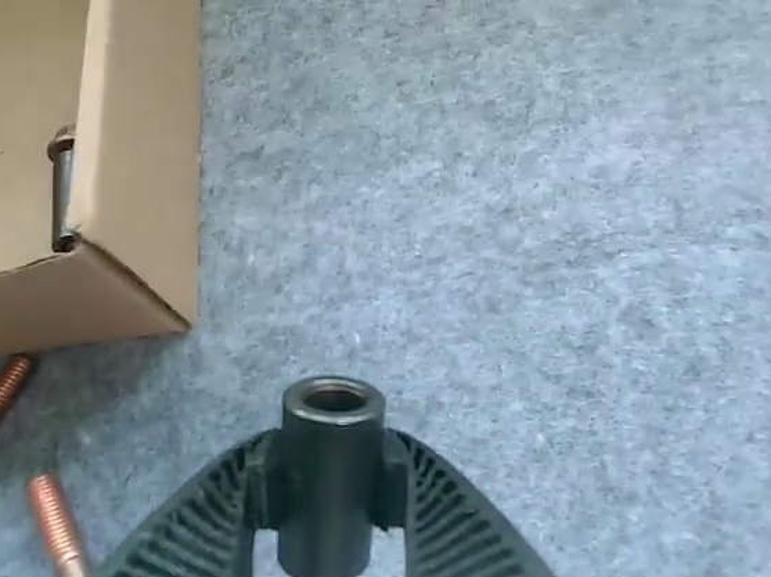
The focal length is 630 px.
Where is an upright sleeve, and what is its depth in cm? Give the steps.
Pixel: (327, 527)
Endpoints: (265, 478), (383, 483)
Apparent size = √((383 − 265)² + (483 − 478)²) = 118 px
Real size ≈ 2.1 cm
Depth = focal length × real size / apparent size = 630 × 2.1 / 118 = 11.2 cm
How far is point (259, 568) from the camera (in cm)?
17.6
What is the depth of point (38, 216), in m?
0.223
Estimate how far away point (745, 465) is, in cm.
17.0
